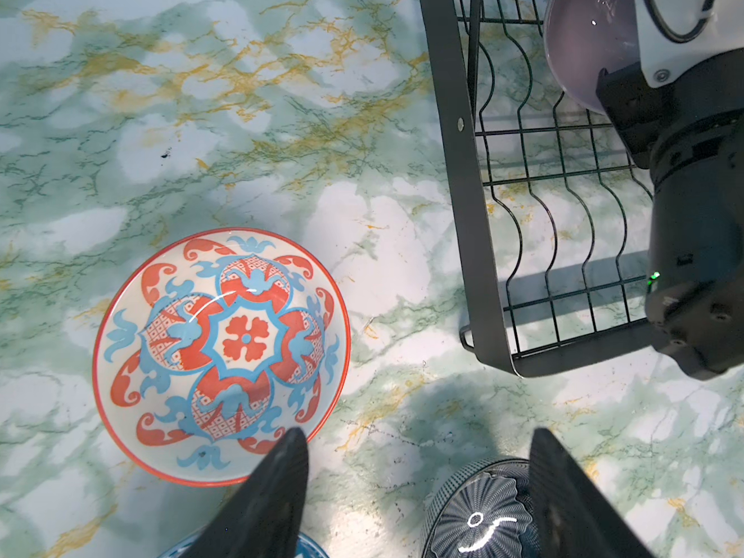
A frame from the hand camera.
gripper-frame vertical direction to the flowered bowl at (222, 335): down
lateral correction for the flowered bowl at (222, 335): left
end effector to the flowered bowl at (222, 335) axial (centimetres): 13
